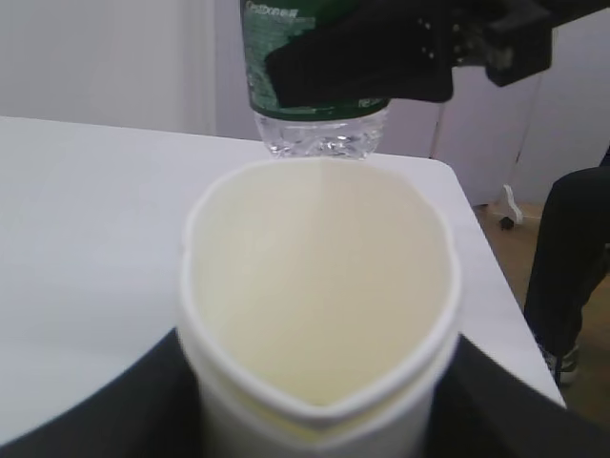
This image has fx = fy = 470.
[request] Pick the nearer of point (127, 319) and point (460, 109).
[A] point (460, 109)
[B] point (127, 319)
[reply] B
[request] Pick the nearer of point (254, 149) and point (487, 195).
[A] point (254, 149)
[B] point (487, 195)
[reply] A
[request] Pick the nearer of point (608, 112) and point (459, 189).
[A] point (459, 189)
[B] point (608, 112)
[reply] A
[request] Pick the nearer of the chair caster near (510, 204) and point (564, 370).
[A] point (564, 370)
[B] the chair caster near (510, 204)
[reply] A
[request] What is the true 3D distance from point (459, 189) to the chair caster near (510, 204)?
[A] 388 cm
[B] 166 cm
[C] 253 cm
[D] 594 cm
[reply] B
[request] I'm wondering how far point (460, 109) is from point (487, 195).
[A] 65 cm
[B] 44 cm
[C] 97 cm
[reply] B
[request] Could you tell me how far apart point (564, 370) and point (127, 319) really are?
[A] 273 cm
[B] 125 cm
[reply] B
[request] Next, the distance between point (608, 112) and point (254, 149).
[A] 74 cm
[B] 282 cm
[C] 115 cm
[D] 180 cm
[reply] D
